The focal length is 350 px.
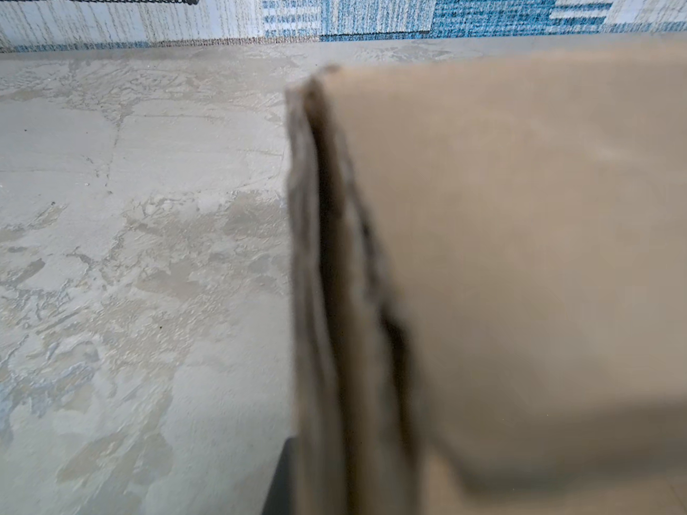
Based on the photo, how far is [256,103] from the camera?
31.2cm

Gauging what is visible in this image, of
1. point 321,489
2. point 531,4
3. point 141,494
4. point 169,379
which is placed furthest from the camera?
point 531,4

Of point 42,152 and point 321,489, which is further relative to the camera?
point 42,152

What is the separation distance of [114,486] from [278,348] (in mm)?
89

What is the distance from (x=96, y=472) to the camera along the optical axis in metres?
0.145

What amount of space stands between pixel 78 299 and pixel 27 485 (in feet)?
0.285

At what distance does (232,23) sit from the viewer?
39.3cm

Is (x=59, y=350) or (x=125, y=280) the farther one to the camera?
(x=125, y=280)

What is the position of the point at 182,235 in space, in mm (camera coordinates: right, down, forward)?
(-105, -13, 221)

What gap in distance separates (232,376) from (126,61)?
34.3cm

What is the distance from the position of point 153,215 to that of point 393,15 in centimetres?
35.2

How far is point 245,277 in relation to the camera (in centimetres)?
20.7

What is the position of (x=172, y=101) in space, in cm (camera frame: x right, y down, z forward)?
(-15.6, -13.3, 30.7)

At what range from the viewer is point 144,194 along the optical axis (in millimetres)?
239

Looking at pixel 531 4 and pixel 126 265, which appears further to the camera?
pixel 531 4

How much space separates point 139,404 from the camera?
16.2 cm

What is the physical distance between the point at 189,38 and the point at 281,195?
0.282 m

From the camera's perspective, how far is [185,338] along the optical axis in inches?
7.20

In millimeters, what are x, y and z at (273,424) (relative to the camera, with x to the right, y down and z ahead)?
(-33, 73, 163)

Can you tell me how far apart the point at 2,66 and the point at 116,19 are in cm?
12.4

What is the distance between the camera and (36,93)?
0.303m

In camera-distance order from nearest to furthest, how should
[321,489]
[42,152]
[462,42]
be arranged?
1. [321,489]
2. [42,152]
3. [462,42]

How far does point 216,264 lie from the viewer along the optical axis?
0.210 m
